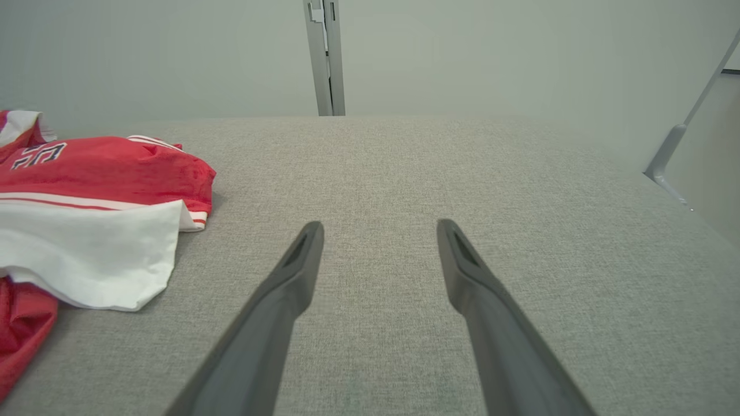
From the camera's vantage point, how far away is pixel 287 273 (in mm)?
82

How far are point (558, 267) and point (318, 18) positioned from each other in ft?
2.261

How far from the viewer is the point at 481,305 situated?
0.073m

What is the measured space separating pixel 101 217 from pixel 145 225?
25mm

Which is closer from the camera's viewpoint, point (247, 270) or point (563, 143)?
point (247, 270)

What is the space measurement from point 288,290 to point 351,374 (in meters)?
0.109

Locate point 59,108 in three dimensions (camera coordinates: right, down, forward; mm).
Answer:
(-845, -269, 737)

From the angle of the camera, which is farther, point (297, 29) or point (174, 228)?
point (297, 29)

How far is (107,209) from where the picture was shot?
19.3 cm

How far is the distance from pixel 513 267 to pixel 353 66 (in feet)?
2.154

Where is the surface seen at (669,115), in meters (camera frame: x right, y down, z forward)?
(0.869, -0.261, 0.778)

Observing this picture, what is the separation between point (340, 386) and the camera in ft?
0.509

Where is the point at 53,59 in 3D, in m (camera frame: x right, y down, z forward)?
(-0.788, -0.369, 0.663)

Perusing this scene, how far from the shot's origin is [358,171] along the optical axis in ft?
0.990

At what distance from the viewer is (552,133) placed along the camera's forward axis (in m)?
0.403

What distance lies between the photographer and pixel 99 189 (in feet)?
0.663

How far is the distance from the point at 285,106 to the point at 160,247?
63.1 centimetres

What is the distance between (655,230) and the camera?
245mm

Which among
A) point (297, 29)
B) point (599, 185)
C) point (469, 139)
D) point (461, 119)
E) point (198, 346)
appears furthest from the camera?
point (297, 29)

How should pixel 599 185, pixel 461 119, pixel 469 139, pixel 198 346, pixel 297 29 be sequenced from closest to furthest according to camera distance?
pixel 198 346 → pixel 599 185 → pixel 469 139 → pixel 461 119 → pixel 297 29

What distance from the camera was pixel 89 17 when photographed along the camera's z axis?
0.615 meters

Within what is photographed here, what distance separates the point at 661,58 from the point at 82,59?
1461 millimetres

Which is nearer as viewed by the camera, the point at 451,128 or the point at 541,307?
the point at 541,307
